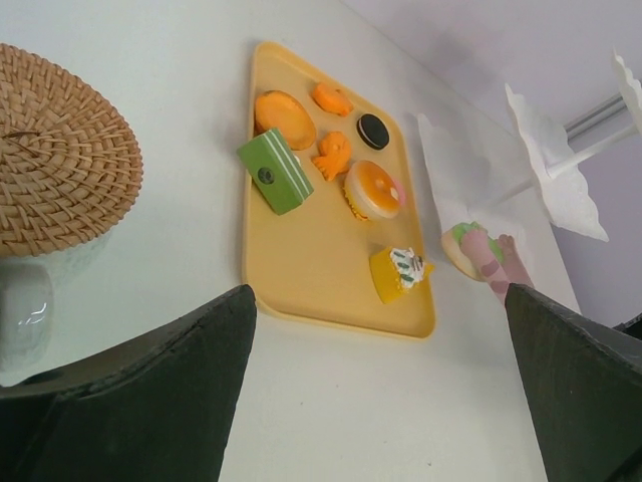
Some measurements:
Input: How far must I push the gripper forward so the fingertips line up with the yellow tray @ (307, 248)?
A) 12 inches B) 6 inches
Output: B) 6 inches
Input: How far must the fingertips go to be at the woven coaster @ (50, 170)?
A) 6 inches B) 10 inches
Output: A) 6 inches
Input: Horizontal alignment with the yellow tray @ (307, 248) requires moving which way, left or right?
A) right B) left
Output: B) left
